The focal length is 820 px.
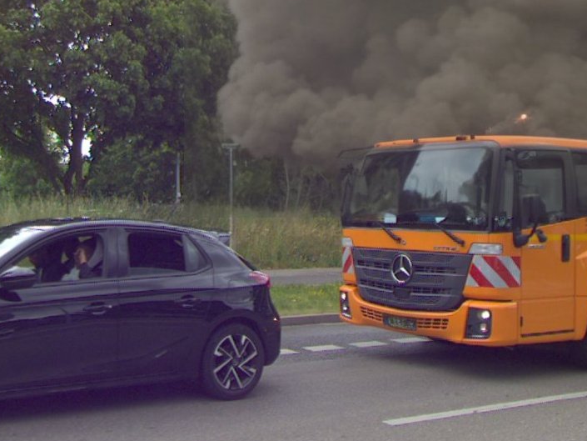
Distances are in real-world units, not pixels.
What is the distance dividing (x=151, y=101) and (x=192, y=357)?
607 inches

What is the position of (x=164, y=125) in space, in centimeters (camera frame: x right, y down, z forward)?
(-419, -295, 2601)

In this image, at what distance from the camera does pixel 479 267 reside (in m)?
8.01

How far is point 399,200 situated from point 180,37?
1600 cm

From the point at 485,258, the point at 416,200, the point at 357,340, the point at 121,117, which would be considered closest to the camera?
the point at 485,258

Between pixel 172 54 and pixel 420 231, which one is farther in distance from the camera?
pixel 172 54

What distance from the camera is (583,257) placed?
8.59 metres

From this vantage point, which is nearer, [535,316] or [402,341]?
[535,316]

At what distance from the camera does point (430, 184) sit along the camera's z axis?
10246mm

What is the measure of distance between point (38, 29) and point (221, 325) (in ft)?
51.3

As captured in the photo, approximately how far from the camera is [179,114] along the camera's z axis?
84.5 feet

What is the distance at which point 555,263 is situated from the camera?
329 inches

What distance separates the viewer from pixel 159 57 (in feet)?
78.1

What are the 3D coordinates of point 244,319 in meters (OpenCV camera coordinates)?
(-0.43, 0.80, 6.91)

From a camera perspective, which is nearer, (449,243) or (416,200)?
(449,243)

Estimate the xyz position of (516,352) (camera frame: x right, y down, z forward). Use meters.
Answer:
(2.34, 1.36, 9.26)

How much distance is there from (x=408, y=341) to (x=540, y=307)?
207 cm

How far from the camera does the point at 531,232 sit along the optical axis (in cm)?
825

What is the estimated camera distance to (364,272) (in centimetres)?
898

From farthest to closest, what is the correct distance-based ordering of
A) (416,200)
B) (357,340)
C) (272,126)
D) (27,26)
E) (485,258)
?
(272,126), (27,26), (357,340), (416,200), (485,258)

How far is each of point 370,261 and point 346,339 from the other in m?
1.38

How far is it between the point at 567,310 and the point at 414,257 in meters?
1.52

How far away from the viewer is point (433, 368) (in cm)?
814
